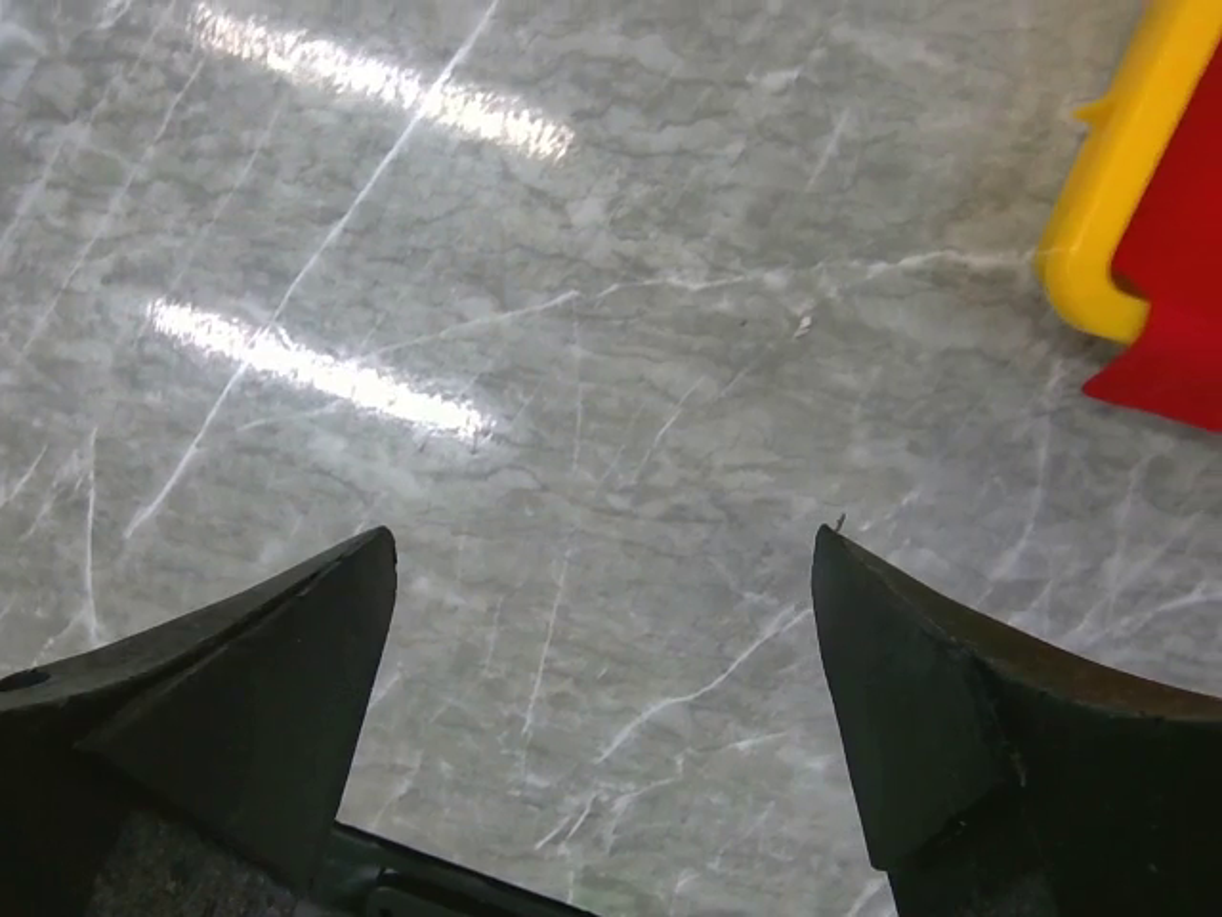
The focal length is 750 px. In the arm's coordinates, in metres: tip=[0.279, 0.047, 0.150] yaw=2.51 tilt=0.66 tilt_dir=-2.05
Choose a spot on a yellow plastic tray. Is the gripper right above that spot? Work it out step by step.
Yellow plastic tray: pixel (1135, 119)
Spot straight below the gripper: (658, 421)
Offset right in the image ≈ 0.128 m
Offset up in the image ≈ 0.092 m
Image right, in the arm's axes = (cos(yaw), sin(yaw)) = (cos(2.51), sin(2.51)) = (-0.807, 0.590)
Image up, in the arm's axes = (-sin(yaw), cos(yaw)) = (-0.590, -0.807)
Move = offset right × image right + offset up × image up = 0.128 × (-0.807, 0.590) + 0.092 × (-0.590, -0.807) = (-0.158, 0.001) m
New position = tip + move = (0.279, 0.047) + (-0.158, 0.001) = (0.121, 0.048) m
Distance to move = √((-0.158)² + 0.001²) = 0.158 m
Lined up (within 0.02 m)? 0.158 ≥ 0.02, so no
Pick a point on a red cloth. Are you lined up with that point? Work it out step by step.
Red cloth: pixel (1169, 256)
Spot straight below the gripper: (658, 421)
Offset right in the image ≈ 0.150 m
Offset up in the image ≈ 0.059 m
Image right, in the arm's axes = (cos(yaw), sin(yaw)) = (cos(2.51), sin(2.51)) = (-0.807, 0.590)
Image up, in the arm's axes = (-sin(yaw), cos(yaw)) = (-0.590, -0.807)
Move = offset right × image right + offset up × image up = 0.150 × (-0.807, 0.590) + 0.059 × (-0.590, -0.807) = (-0.156, 0.041) m
New position = tip + move = (0.279, 0.047) + (-0.156, 0.041) = (0.123, 0.088) m
Distance to move = √((-0.156)² + 0.041²) = 0.161 m
Lined up (within 0.02 m)? 0.161 ≥ 0.02, so no
